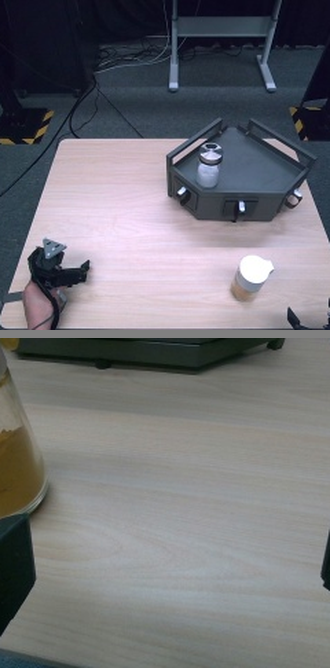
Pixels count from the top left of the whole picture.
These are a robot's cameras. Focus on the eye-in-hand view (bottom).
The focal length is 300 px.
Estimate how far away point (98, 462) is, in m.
0.195
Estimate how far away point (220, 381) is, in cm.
26.5
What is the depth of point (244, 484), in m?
0.180
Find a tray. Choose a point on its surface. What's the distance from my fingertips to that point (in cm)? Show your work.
Where the fingertips would meet: at (173, 520), depth: about 11.2 cm
Tray: at (147, 352), depth: about 26.5 cm
Ahead = object depth - fingertip depth = 26.5 - 11.2 = 15.3 cm
Right of the fingertips: about -1.0 cm
Down from the fingertips: about -14.0 cm
Distance = sqrt(ahead^2 + right^2 + down^2) = sqrt(15.3^2 + (-1.0)^2 + (-14.0)^2) = 20.8 cm
